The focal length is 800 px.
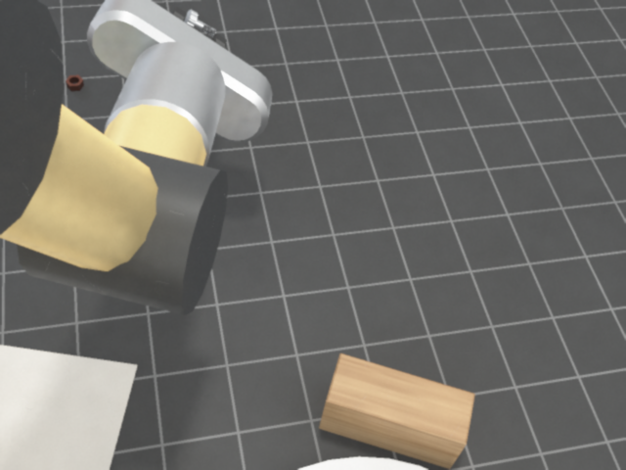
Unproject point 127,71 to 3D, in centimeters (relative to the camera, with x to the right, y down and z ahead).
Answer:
(-12.2, -10.7, 52.4)

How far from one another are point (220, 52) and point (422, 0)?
338 mm

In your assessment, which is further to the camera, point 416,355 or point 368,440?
point 416,355

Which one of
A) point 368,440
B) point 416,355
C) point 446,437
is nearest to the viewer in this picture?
point 446,437

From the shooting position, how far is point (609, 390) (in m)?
0.566

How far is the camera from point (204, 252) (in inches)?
16.24

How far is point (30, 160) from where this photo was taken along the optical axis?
265mm

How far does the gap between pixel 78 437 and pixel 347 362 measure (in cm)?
17.8

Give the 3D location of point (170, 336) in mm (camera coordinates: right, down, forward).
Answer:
(-100, 71, 557)

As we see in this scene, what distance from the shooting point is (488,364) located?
56.9 centimetres

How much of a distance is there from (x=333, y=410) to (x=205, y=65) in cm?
23.1

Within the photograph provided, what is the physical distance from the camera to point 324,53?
0.747 metres

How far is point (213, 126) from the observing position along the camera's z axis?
0.481 meters

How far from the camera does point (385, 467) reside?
1.646 feet

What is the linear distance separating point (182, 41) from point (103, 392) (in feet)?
0.775

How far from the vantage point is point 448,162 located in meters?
0.681

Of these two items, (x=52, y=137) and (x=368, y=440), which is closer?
(x=52, y=137)

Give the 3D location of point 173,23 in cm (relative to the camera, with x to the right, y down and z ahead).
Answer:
(-9.2, -13.9, 52.7)

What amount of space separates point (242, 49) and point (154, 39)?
23.8cm

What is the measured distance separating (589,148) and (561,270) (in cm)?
14.3

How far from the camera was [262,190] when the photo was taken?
642 mm

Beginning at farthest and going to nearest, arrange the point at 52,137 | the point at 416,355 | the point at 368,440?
1. the point at 416,355
2. the point at 368,440
3. the point at 52,137

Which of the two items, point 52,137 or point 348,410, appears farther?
point 348,410
